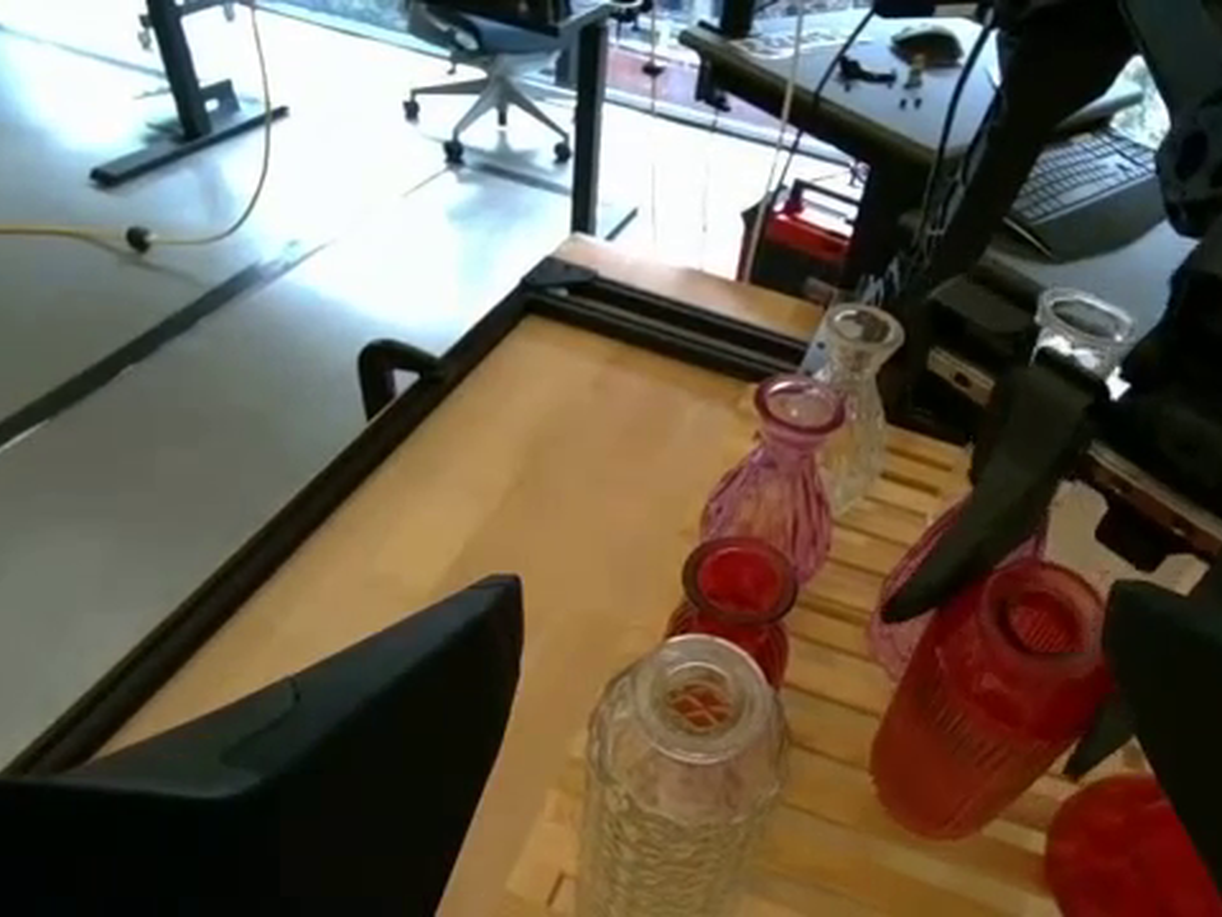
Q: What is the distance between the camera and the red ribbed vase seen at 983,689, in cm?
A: 22.6 cm
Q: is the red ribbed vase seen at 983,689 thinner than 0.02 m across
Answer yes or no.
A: No
